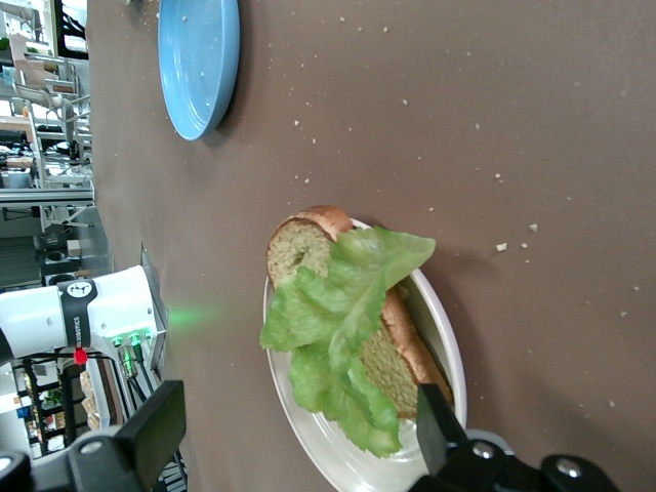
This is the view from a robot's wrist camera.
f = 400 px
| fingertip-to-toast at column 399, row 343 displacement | 5 cm to the right, 0 cm up, 5 cm forward |
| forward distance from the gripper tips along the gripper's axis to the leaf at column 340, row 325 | 7 cm |
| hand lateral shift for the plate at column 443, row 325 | 7 cm to the right |
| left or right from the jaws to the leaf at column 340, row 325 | right |
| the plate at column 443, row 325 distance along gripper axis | 3 cm |
